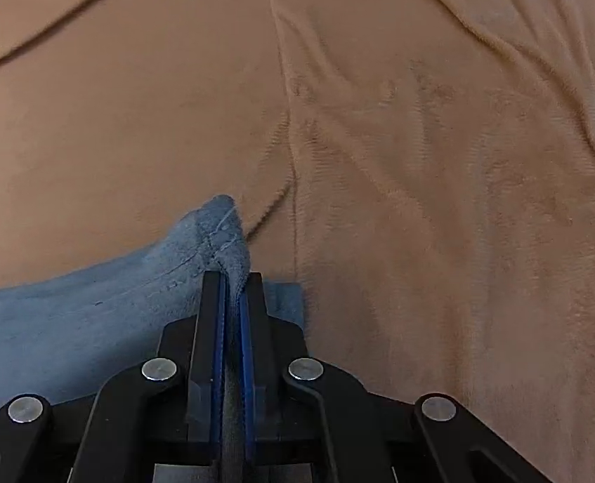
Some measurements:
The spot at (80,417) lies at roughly 7 cm from the camera.
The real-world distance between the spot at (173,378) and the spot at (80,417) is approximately 2 cm.
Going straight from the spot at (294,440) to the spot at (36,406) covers 4 cm.
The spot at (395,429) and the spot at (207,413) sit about 3 cm from each other.
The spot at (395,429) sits 7 cm from the camera.
